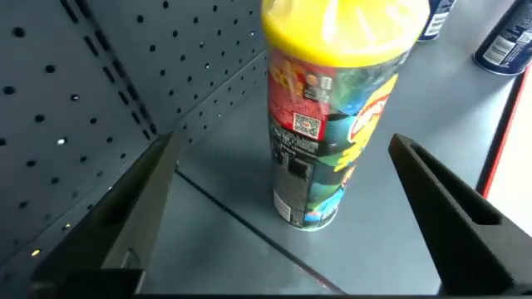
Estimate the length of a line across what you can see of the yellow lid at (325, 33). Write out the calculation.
Real span: about 6.3 cm
Edge pixels: (265, 33), (419, 33)
Span in the image = 419 - 265 = 154 px
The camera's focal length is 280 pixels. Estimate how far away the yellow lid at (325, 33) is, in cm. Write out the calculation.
Depth = focal length * real span / span in the image = 280 * 6.3 / 154 = 11.5 cm
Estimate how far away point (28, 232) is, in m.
0.224
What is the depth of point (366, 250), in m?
0.258
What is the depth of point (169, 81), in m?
0.269
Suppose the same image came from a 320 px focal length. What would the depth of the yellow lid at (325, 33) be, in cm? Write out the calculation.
Depth = focal length * real span / span in the image = 320 * 6.3 / 154 = 13.1 cm
